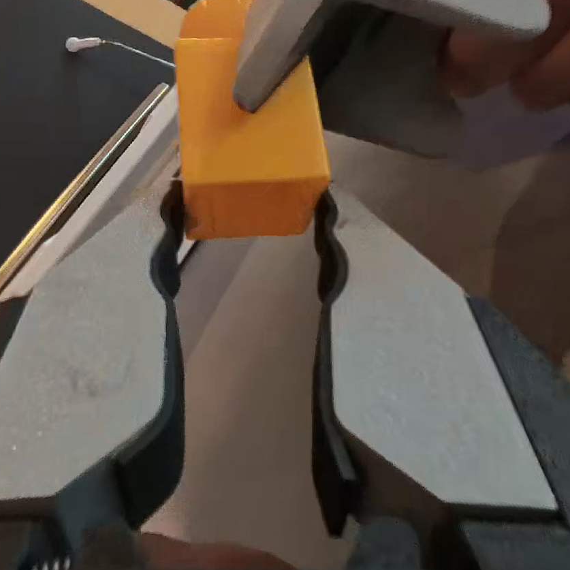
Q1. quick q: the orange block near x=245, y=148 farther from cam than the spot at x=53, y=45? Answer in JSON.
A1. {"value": false}

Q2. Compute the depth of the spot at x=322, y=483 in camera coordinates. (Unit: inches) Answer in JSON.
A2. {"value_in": 3.3}

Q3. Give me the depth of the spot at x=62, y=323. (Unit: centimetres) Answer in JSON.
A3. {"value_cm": 8.6}

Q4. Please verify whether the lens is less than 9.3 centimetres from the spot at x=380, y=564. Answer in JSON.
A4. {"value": true}

